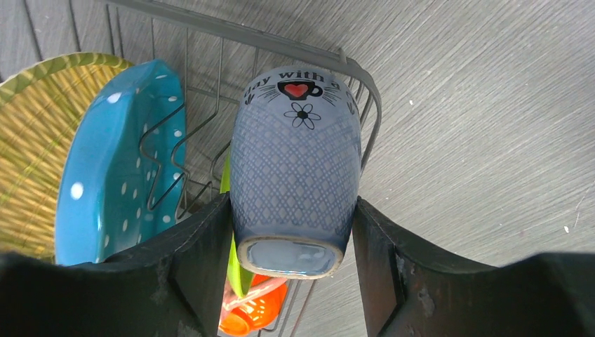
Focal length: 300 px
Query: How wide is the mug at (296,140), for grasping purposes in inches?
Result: 2.2 inches
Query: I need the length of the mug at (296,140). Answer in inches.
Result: 3.7 inches
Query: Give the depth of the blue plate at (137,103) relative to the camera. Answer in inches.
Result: 6.9 inches
